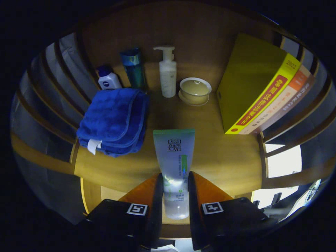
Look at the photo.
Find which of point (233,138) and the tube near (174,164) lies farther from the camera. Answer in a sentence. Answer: The more distant is point (233,138).
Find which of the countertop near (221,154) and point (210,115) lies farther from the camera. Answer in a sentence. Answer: The more distant is point (210,115).
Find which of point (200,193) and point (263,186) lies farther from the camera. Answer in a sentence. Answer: The more distant is point (263,186).
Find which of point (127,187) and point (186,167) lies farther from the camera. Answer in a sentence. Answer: The more distant is point (127,187).
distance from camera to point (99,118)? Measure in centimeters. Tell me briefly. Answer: About 23.9 centimetres.
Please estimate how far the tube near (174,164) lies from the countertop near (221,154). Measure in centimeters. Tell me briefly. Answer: Estimated: 19.4 centimetres.
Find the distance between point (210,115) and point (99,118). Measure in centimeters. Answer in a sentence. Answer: It's about 29.9 centimetres.
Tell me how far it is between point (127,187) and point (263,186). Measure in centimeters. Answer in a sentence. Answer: I'd say 37.0 centimetres.
